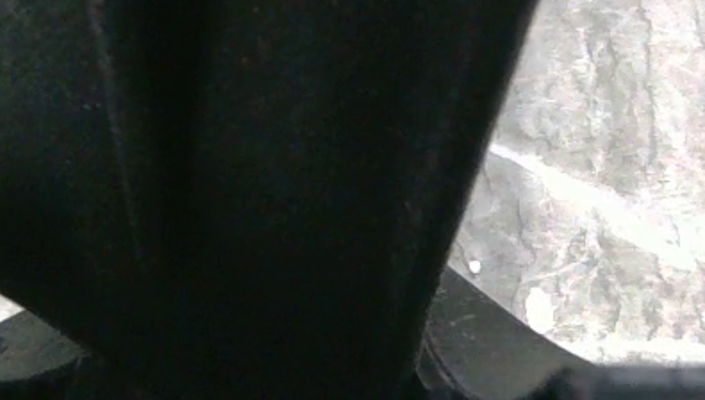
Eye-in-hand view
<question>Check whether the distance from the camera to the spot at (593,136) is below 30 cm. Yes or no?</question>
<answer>Yes.</answer>
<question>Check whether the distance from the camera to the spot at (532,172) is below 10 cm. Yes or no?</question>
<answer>No.</answer>
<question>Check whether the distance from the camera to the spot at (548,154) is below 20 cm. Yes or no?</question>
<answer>Yes.</answer>
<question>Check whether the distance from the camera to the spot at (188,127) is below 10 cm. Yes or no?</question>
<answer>Yes.</answer>
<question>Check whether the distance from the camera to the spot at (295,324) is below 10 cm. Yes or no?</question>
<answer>Yes.</answer>
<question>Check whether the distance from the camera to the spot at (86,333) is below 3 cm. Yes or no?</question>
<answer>No.</answer>
